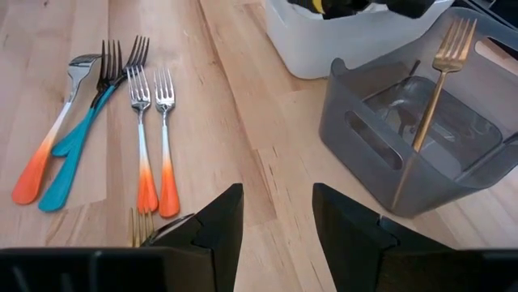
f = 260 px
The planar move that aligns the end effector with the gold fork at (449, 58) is 7.0 inches right and 1.9 inches up.
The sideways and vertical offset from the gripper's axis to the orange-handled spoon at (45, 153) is 8.2 inches left and 1.4 inches down.
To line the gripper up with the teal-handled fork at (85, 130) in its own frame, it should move 7.2 inches left and 0.8 inches down.
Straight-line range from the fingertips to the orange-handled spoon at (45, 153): 9.8 inches.
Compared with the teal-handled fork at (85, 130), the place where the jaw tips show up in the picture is lower.
